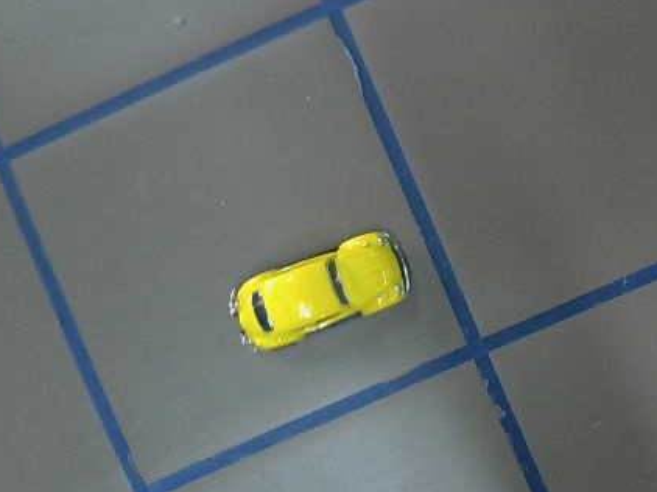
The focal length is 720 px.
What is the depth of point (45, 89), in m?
0.42
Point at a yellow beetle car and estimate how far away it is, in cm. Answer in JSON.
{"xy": [361, 277], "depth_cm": 39.4}
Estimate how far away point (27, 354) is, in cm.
43.8
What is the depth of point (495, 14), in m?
0.41
